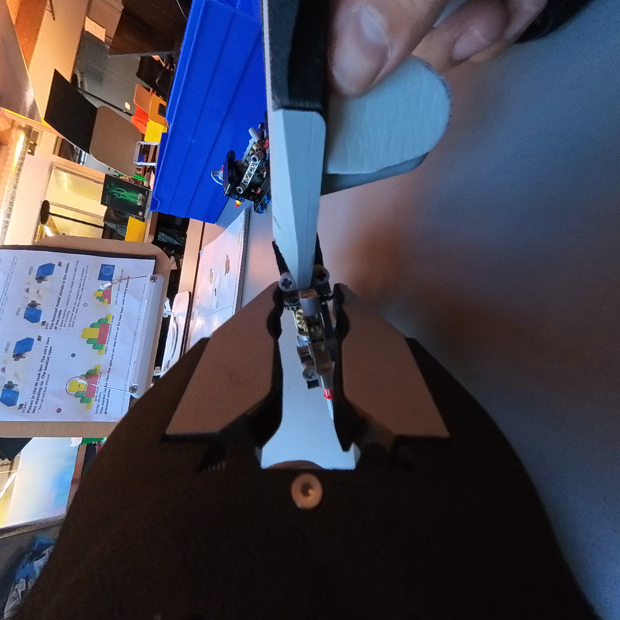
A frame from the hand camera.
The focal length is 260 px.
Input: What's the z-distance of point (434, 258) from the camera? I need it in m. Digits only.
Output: 0.131
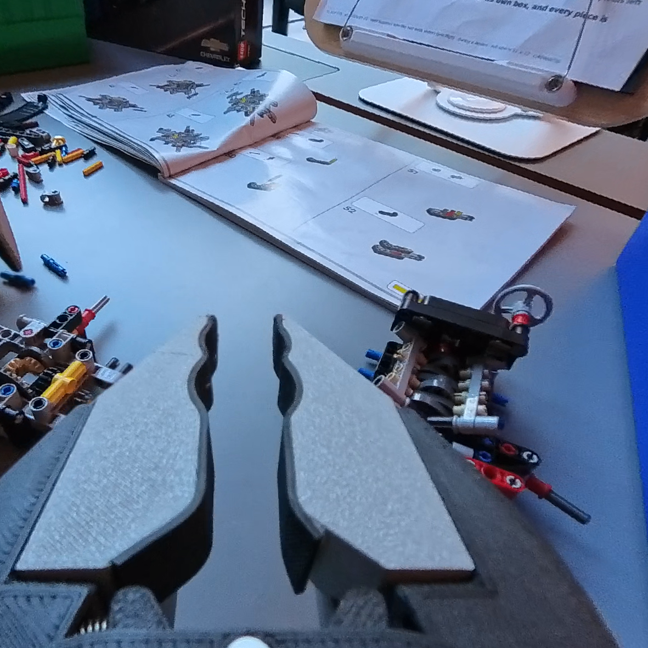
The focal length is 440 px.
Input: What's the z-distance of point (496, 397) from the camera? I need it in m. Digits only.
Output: 0.235
